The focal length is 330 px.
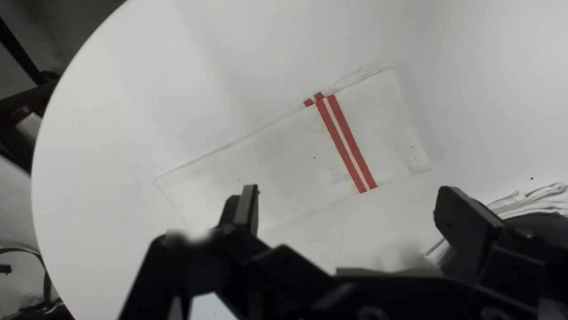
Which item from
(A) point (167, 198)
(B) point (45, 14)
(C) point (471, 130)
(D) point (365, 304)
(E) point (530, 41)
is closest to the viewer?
(D) point (365, 304)

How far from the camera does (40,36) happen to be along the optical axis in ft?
3.647

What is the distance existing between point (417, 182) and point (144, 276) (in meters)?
0.410

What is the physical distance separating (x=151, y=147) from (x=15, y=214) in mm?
466

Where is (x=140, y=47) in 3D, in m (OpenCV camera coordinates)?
(-0.174, -0.137, 0.394)

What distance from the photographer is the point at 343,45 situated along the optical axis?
0.378 metres

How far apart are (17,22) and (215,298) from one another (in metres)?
1.177

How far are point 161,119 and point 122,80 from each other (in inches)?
2.59

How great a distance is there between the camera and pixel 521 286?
0.083 metres

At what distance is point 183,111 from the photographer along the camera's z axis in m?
0.422

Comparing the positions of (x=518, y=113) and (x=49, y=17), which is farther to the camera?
(x=49, y=17)

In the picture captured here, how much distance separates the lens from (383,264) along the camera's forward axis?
49.6 cm

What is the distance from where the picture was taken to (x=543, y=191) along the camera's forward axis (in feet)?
1.398

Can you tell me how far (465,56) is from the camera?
37.6 centimetres

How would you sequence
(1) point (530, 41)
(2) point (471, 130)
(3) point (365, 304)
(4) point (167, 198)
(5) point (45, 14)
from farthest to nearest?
(5) point (45, 14)
(4) point (167, 198)
(2) point (471, 130)
(1) point (530, 41)
(3) point (365, 304)

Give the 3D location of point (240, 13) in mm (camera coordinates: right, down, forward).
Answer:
(-50, -168, 372)

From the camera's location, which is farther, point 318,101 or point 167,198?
point 167,198

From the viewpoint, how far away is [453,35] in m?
0.368

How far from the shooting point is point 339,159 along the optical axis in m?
0.433

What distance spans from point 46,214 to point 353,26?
1.691 ft

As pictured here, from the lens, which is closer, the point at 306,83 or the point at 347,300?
the point at 347,300

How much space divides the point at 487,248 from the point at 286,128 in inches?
12.35

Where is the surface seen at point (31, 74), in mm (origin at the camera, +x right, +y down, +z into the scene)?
(-792, -271, 1021)
